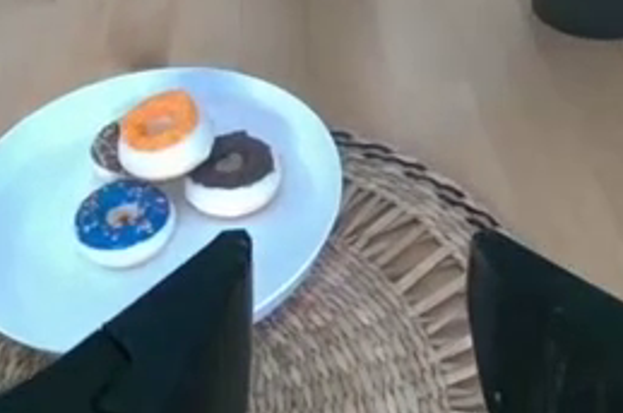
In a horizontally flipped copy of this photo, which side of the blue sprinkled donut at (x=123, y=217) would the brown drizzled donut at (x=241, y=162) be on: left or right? left
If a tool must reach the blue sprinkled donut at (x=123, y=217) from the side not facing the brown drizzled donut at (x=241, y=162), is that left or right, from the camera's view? left
